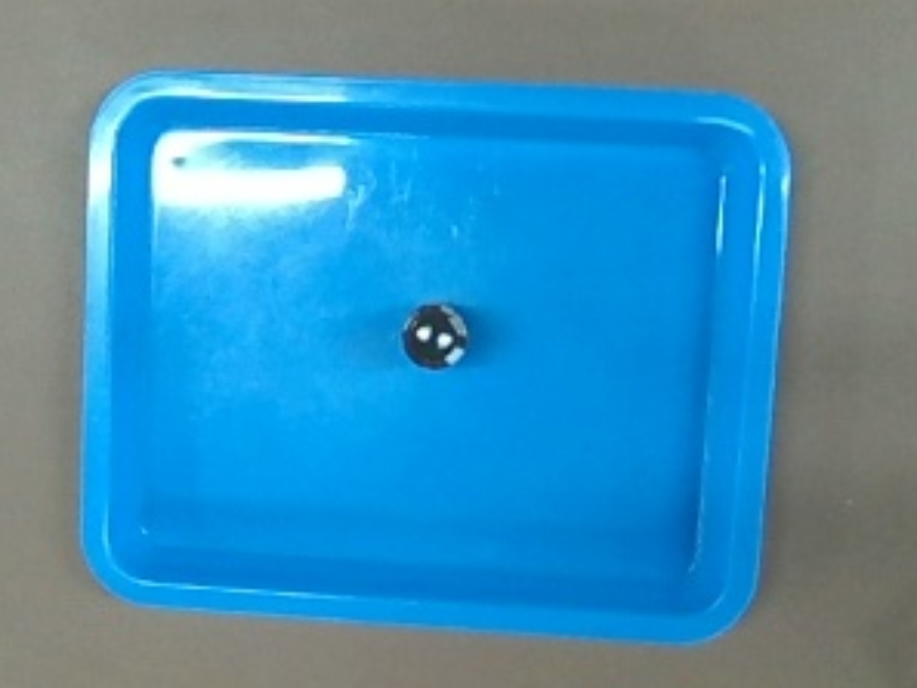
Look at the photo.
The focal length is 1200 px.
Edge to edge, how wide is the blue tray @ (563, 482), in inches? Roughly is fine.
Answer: ~13 in
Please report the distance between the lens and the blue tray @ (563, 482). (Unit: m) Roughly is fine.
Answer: ~0.61 m
